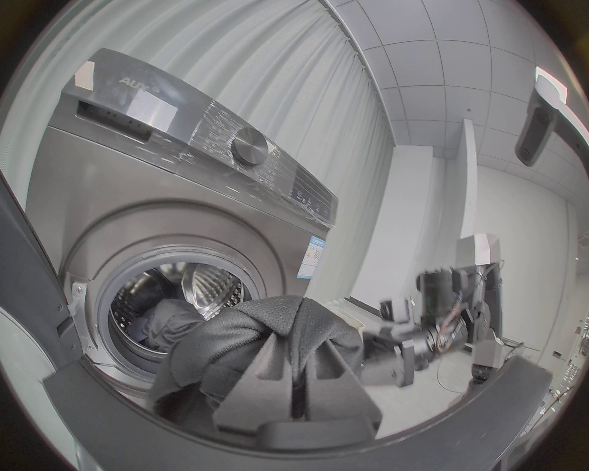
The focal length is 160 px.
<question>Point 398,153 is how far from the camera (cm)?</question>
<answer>235.5 centimetres</answer>
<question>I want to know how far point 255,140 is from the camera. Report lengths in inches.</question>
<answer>8.7 inches</answer>
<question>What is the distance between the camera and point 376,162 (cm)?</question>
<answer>188.3 centimetres</answer>
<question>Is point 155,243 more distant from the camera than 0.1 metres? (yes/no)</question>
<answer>yes</answer>
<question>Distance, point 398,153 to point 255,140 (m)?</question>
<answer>3.164 metres</answer>
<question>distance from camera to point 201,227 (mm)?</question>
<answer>222 millimetres</answer>
